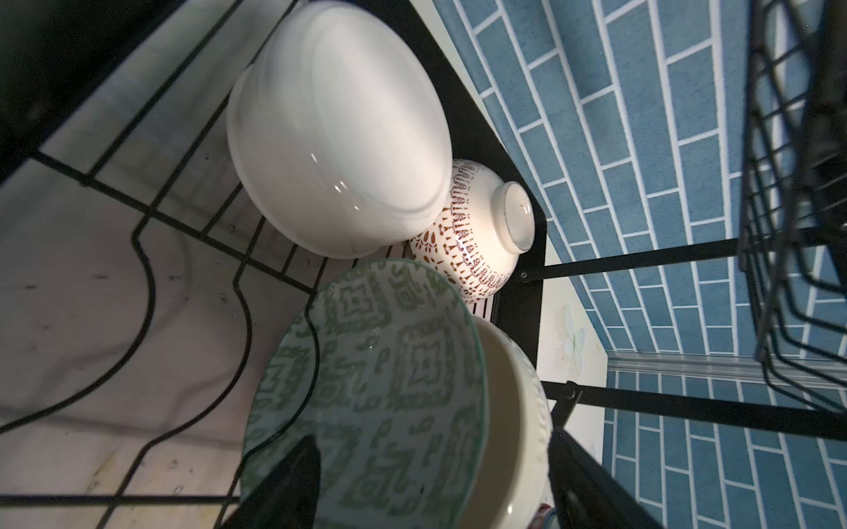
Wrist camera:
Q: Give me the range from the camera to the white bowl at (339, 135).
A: 11.9 cm
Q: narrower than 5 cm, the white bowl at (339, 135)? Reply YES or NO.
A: NO
